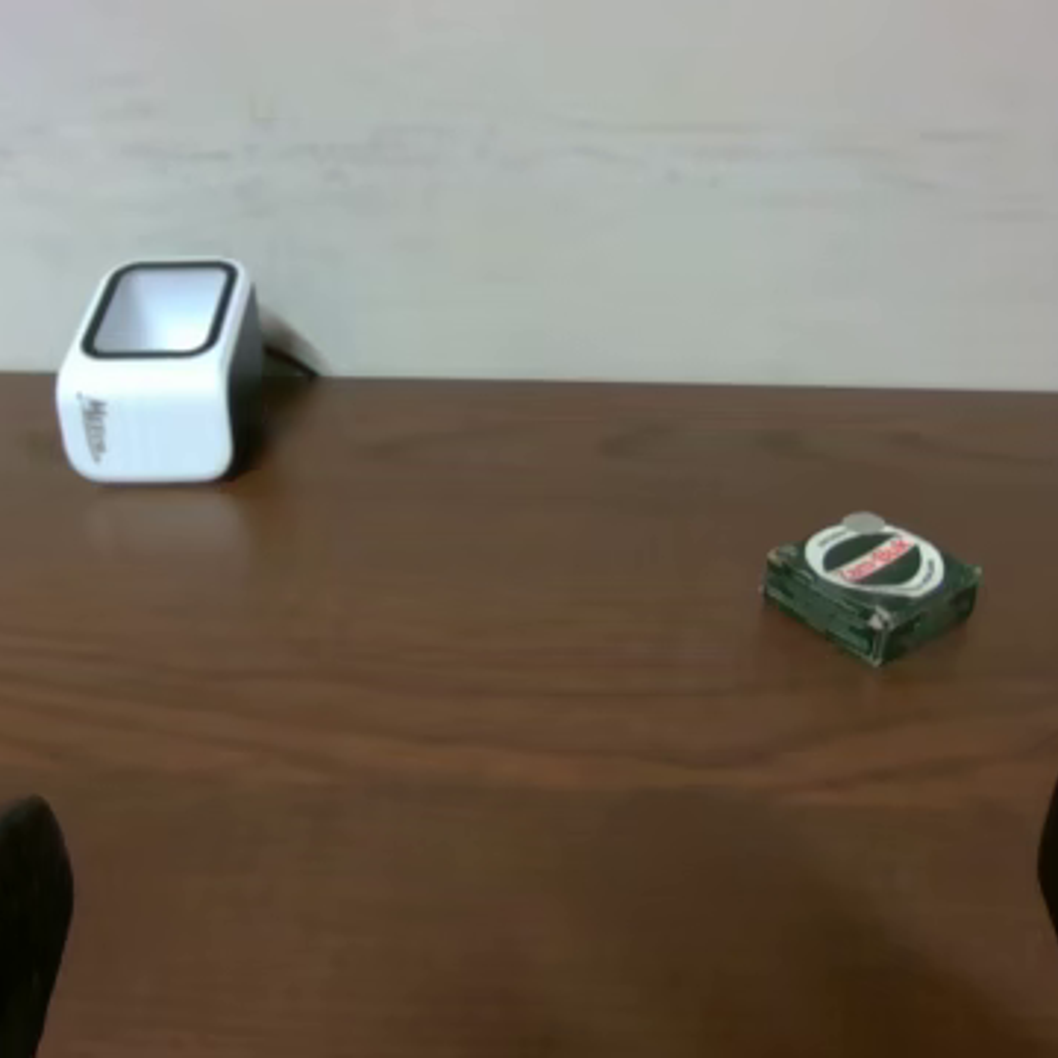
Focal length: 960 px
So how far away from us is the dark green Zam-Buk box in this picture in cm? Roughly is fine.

38 centimeters.

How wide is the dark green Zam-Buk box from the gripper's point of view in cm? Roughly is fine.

7 centimeters.

